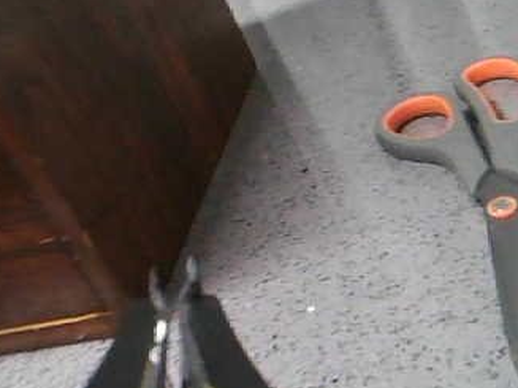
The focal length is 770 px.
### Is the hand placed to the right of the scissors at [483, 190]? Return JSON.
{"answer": false}

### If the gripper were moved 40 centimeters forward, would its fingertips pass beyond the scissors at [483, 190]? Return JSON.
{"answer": true}

